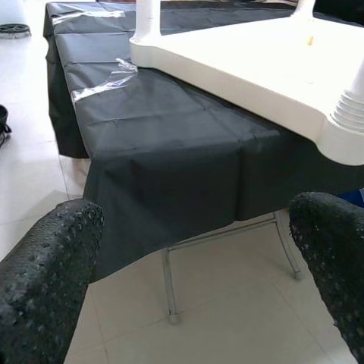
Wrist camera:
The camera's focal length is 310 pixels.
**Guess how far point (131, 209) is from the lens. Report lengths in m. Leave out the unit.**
0.302

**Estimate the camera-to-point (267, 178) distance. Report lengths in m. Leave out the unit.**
0.349

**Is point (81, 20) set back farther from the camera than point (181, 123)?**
yes

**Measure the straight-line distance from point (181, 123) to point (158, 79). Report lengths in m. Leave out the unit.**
0.133

